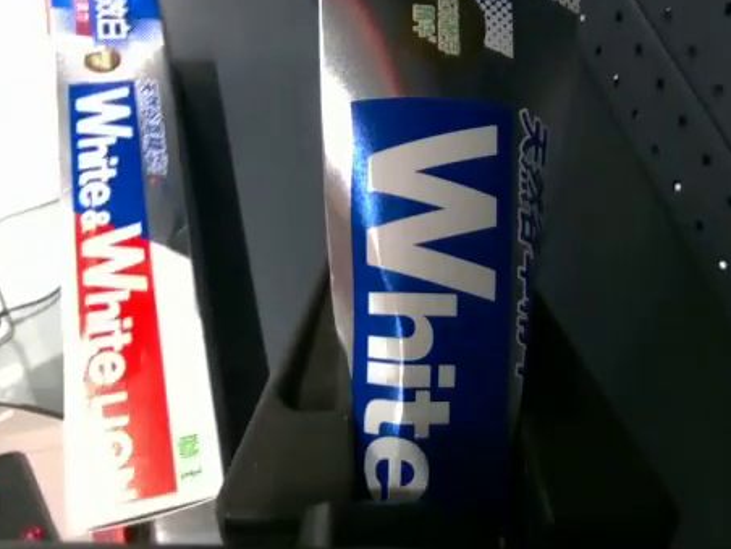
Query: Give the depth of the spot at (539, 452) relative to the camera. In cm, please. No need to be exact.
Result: 7 cm
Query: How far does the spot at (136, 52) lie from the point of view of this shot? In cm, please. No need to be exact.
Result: 22 cm
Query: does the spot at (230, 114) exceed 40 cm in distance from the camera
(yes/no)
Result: no
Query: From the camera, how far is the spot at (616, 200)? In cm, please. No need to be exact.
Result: 31 cm
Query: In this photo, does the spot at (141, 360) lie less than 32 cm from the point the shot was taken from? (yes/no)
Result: yes
